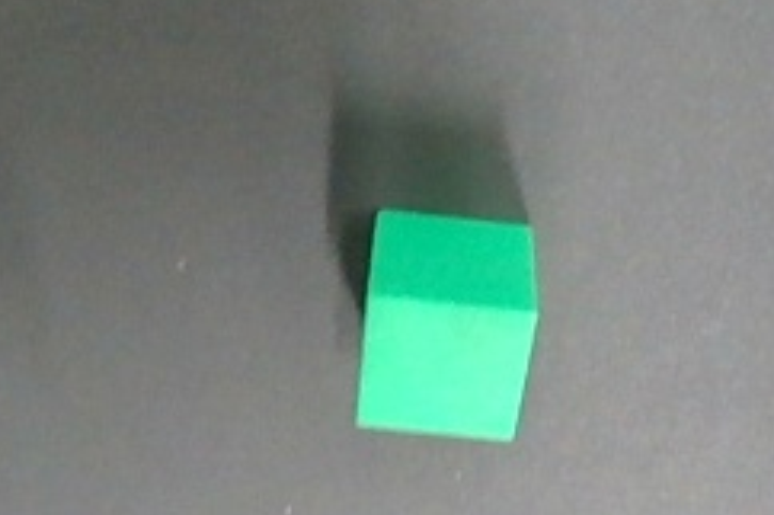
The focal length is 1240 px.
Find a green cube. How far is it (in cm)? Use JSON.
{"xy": [446, 283], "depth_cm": 25.7}
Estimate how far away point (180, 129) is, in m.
0.27
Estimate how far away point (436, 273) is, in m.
0.26
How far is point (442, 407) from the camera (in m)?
0.27
